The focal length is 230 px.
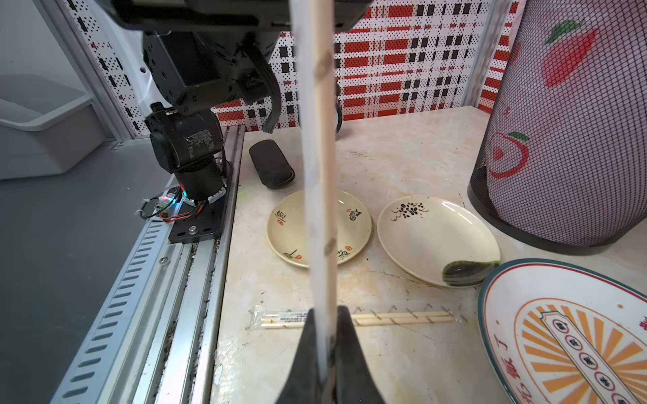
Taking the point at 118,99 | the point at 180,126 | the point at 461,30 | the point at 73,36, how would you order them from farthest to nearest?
the point at 461,30 > the point at 118,99 > the point at 73,36 > the point at 180,126

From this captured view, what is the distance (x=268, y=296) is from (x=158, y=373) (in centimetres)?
11.4

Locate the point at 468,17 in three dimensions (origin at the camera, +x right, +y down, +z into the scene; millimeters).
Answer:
(396, -470, 626)

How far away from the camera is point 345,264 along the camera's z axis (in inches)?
11.56

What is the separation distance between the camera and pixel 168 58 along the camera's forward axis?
0.17 meters

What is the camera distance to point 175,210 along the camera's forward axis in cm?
36.2

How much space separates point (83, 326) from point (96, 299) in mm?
30

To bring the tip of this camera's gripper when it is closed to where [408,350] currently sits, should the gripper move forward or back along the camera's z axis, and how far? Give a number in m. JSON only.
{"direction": "forward", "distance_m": 0.125}

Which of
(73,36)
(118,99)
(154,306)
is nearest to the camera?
(154,306)

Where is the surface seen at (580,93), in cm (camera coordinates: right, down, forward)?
(24.9, -9.6, 22.0)

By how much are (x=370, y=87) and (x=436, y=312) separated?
60.5 centimetres

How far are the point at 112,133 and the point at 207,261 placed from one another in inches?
20.58

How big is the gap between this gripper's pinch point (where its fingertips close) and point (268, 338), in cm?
16.8

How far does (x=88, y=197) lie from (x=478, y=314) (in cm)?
61.3

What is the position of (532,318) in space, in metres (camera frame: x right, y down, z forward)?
(0.215, 0.117, 0.234)

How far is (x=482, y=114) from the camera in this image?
0.68 m

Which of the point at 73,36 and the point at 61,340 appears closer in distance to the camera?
the point at 61,340

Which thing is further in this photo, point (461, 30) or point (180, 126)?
point (461, 30)

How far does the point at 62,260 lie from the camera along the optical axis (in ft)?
1.00

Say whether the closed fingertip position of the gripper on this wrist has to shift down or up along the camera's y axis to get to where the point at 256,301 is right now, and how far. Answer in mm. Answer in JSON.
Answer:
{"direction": "down", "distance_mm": 59}

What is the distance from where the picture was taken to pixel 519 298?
24.9 centimetres

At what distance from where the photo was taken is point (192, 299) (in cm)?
26.0

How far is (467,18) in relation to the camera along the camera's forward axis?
24.69 inches

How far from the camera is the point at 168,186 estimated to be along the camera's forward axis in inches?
16.48

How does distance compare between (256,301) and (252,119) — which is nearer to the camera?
(256,301)

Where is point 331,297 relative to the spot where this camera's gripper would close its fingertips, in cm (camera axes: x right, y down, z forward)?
(0.1, -2.2, -2.6)

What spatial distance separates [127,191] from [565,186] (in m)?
0.66
